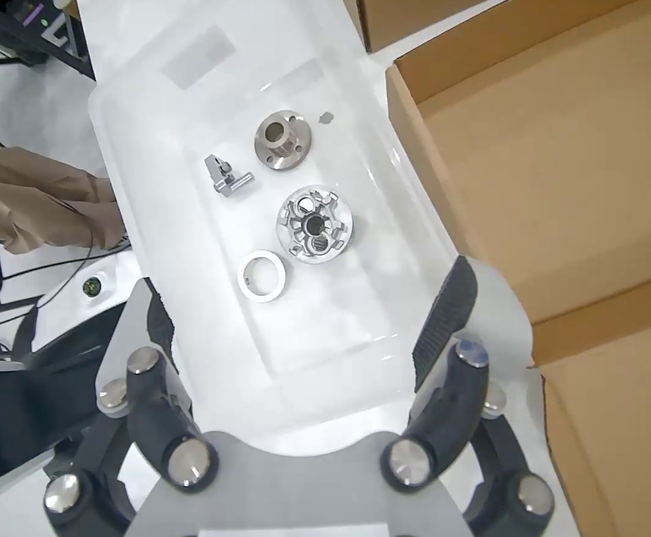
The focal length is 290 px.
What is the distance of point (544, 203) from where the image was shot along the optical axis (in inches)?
8.83

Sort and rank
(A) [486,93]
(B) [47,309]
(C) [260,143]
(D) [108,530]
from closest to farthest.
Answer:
(D) [108,530], (A) [486,93], (C) [260,143], (B) [47,309]

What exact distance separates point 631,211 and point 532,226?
69 millimetres

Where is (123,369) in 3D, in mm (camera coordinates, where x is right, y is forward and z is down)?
(-57, 82, 30)

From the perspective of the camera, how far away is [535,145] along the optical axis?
0.23m

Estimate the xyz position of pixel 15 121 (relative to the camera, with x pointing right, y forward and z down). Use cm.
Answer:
(-165.3, 137.4, -77.3)

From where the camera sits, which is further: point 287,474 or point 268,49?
point 268,49

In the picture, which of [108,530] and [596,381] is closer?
[108,530]

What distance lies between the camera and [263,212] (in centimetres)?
28.6

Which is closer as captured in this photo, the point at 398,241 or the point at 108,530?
the point at 108,530

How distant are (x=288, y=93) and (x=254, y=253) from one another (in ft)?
0.54

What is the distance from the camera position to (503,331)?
8.1cm

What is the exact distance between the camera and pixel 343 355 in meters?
0.26

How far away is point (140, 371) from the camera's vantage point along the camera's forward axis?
7.6cm

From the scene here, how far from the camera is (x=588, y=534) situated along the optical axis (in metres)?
0.14

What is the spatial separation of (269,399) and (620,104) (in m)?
0.38

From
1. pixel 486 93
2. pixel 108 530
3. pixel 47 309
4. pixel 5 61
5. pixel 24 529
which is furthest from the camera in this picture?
pixel 5 61

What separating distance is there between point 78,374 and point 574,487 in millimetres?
852

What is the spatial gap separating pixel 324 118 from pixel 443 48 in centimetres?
11.3

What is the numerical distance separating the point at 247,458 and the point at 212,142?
12.26 inches

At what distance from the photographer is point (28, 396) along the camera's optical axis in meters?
0.53

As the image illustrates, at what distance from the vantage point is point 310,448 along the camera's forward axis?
27.8cm

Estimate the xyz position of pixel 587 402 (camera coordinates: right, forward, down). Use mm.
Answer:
(138, 157, 72)
